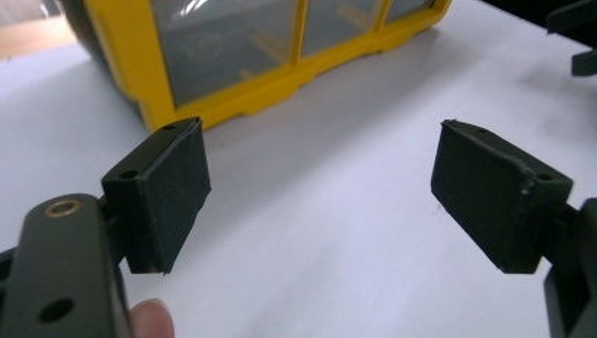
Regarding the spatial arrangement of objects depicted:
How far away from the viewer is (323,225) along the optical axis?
0.212 m

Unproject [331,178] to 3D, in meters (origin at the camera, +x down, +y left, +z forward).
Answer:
(0.007, -0.025, 0.238)

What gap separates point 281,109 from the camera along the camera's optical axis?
0.280 m

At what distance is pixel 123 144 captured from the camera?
0.767 ft

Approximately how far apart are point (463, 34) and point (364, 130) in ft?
0.888

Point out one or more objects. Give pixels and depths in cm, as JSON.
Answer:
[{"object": "organizer", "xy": [232, 60], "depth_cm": 23.3}]

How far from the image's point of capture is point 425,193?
24.0 cm

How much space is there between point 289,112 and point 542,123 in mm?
261

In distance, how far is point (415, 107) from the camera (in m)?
0.308

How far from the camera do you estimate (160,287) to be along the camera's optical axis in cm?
17.4

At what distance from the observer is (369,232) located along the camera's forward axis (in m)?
0.213

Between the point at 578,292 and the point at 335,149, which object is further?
the point at 335,149

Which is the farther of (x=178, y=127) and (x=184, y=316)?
(x=184, y=316)

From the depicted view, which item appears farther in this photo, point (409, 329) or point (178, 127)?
point (409, 329)

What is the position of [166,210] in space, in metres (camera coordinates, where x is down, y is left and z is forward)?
(0.011, 0.035, 0.083)

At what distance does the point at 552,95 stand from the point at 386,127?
0.745 ft

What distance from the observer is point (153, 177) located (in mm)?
76

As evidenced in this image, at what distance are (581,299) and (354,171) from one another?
18.2 centimetres
